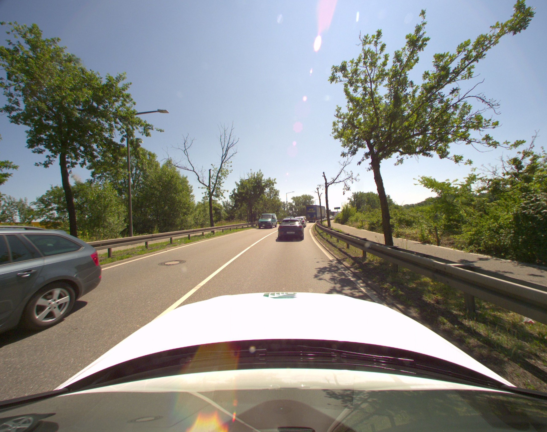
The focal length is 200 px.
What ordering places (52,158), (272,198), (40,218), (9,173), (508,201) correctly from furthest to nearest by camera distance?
1. (272,198)
2. (40,218)
3. (9,173)
4. (52,158)
5. (508,201)

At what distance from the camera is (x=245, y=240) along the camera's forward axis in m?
13.3

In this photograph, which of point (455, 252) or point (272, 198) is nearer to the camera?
point (455, 252)

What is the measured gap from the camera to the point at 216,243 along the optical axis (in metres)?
11.9

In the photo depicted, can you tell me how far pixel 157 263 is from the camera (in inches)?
275

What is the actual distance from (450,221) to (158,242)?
16251 mm

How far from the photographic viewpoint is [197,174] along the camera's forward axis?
17925 millimetres

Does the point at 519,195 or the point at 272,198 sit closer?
the point at 519,195

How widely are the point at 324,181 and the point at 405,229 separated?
8267 mm

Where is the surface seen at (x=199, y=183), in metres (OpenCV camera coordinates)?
(-7.04, -2.83, 18.60)

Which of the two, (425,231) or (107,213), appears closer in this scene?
(425,231)

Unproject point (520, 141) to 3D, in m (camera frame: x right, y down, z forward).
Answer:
(5.45, -1.62, 4.59)

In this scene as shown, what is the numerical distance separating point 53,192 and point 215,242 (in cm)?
1817

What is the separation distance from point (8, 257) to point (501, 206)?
11.6 m

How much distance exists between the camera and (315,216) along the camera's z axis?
46745 millimetres

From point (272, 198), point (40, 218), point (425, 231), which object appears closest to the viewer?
point (425, 231)

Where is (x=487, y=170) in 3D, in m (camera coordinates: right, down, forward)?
(11.01, -2.26, 10.72)

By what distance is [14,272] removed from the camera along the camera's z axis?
8.43 ft

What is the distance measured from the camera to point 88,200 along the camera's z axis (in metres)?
19.1

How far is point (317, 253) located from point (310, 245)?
7.83 feet

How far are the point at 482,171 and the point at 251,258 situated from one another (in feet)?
41.8

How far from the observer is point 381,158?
7.06 m

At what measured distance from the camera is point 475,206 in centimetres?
1034
